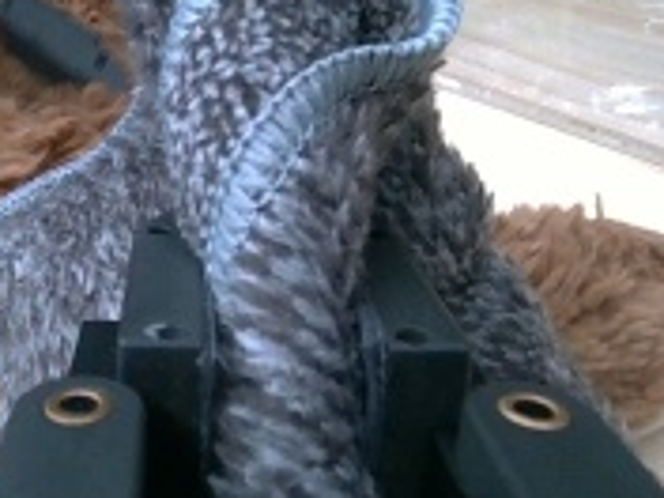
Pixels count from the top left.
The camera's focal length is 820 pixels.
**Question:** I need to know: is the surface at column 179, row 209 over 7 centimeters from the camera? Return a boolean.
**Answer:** true

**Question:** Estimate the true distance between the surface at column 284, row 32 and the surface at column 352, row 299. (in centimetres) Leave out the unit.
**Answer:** 3.0

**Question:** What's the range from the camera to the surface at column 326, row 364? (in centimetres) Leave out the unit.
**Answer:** 8.1

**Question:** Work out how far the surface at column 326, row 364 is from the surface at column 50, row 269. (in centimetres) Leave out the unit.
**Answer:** 5.4

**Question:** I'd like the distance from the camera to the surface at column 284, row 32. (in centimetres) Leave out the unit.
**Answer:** 9.0

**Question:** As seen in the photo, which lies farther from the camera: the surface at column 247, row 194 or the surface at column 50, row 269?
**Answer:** surface at column 50, row 269

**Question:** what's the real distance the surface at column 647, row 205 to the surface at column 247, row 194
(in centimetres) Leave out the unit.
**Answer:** 24.0

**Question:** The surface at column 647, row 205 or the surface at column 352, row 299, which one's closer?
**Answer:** surface at column 352, row 299

